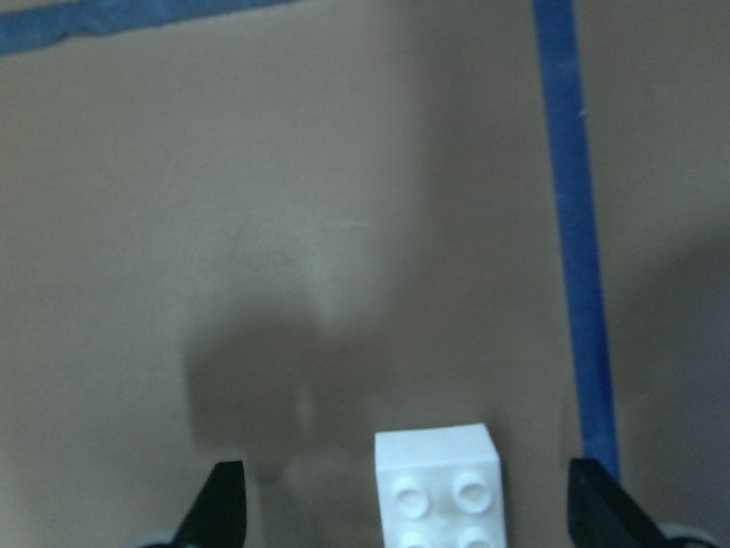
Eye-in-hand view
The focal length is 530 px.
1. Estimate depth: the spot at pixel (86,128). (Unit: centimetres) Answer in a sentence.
It's 14.1 cm away.
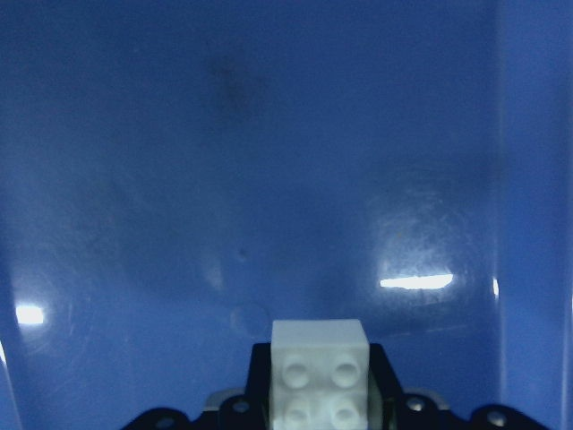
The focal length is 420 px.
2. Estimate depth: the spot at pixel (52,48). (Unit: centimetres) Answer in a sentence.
It's 15.9 cm away.
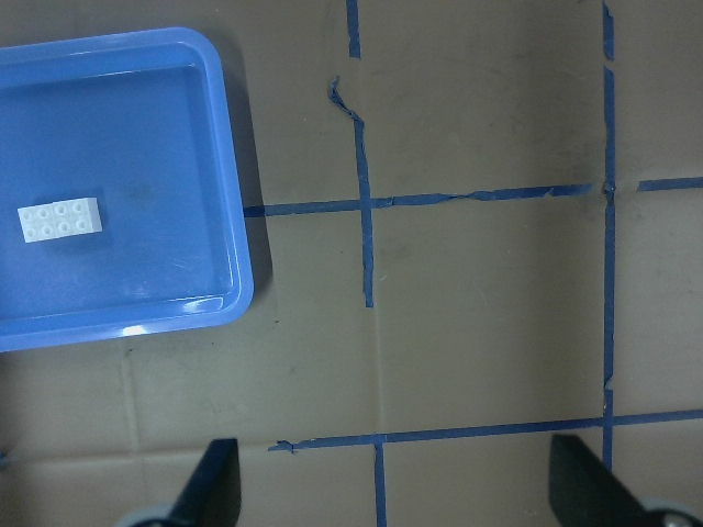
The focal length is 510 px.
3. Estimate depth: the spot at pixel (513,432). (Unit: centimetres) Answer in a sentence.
It's 52.3 cm away.
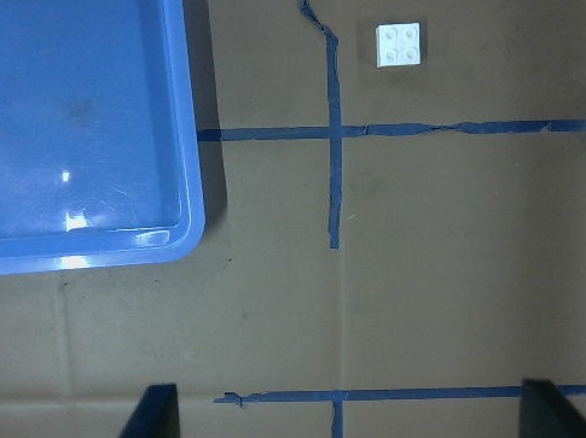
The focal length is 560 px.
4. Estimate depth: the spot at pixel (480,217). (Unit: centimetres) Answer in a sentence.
It's 48.0 cm away.
